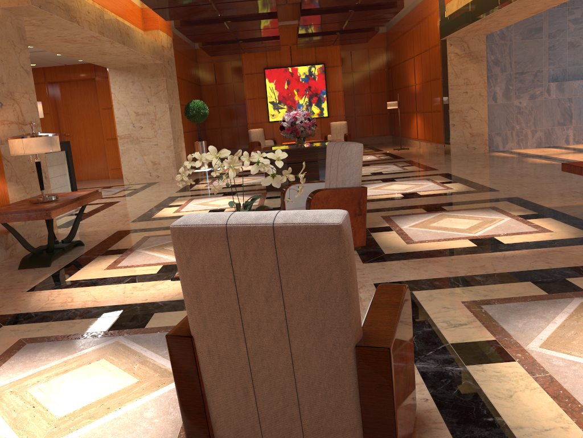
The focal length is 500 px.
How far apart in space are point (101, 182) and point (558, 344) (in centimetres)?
1221

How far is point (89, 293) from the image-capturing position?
3979mm

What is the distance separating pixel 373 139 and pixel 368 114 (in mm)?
958

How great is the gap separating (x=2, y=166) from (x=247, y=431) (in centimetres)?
492

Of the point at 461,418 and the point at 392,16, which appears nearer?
the point at 461,418

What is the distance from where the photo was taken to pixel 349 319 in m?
1.43

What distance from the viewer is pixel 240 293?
1.51 meters

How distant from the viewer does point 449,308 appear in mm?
3082

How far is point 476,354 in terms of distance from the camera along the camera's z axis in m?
2.50

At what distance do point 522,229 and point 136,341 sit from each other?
363cm

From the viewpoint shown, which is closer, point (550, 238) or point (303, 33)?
point (550, 238)

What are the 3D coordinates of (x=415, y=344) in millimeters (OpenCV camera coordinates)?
(652, 767, 2656)

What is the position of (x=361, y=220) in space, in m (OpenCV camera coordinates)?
(0.63, 0.20, 4.50)

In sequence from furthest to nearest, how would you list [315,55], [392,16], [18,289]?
[315,55] > [392,16] > [18,289]

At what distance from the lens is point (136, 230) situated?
6.37m

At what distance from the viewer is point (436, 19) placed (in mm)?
12257

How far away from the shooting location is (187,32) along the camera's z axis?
11164mm

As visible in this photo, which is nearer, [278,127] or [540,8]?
[540,8]

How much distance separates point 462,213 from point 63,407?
4569mm

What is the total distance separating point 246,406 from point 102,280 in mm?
3035

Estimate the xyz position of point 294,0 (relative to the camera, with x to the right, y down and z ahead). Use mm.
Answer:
(80, -5066, 12934)

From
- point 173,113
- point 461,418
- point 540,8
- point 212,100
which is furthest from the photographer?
point 212,100

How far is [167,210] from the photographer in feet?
25.1
